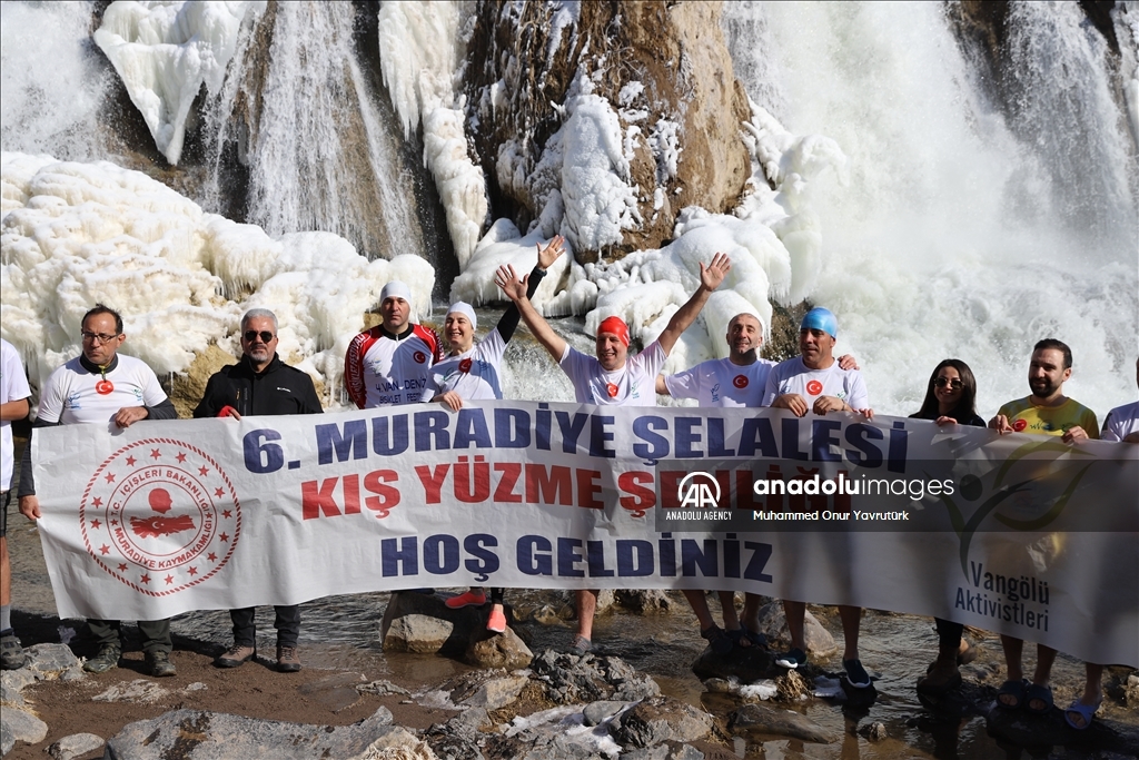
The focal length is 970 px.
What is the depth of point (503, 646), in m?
5.203
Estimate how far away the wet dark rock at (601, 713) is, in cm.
444.1
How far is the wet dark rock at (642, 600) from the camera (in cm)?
626.6
